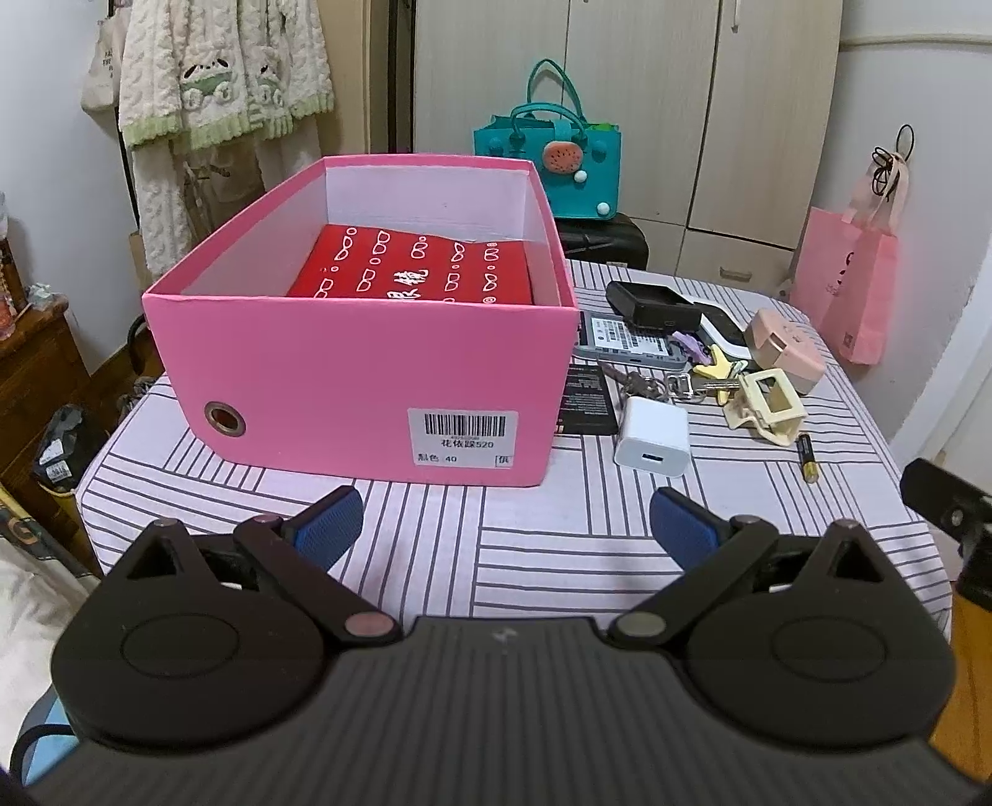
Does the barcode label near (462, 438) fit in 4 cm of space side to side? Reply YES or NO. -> NO
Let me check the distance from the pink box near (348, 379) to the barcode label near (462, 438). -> It's about 6.2 cm.
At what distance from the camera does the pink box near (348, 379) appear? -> Approximately 20.4 cm.
